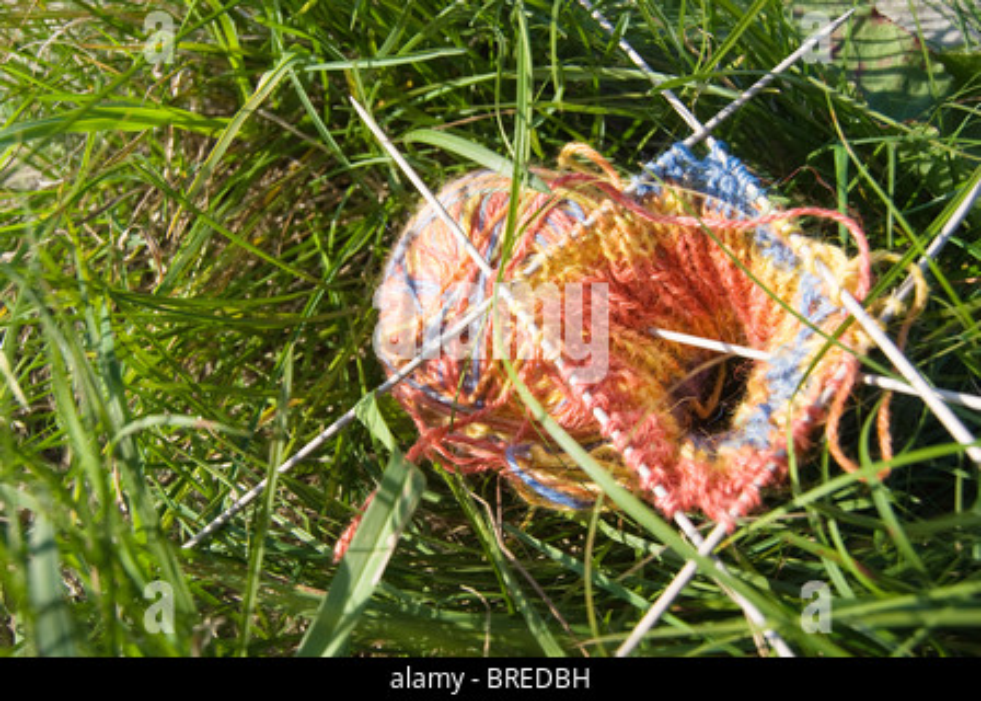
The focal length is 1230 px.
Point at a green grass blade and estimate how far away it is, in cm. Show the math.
Location: (364, 559)
Opposite edges: (316, 656), (412, 465)
Span in pixels = √((412 - 316)² + (656 - 465)²) = 214 px
True span ≈ 5.2 cm
Depth = focal length · true span / span in pixels = 1230 · 5.2 / 214 = 29.9 cm
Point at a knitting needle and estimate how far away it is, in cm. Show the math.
Location: (535, 331)
Opposite edges: (351, 99), (785, 651)
Span in pixels = √((785 - 351)² + (651 - 99)²) = 702 px
True span ≈ 19.1 cm
Depth = focal length · true span / span in pixels = 1230 · 19.1 / 702 = 33.5 cm
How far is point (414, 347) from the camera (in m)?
0.345
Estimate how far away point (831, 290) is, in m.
0.322
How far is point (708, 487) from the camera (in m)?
0.315
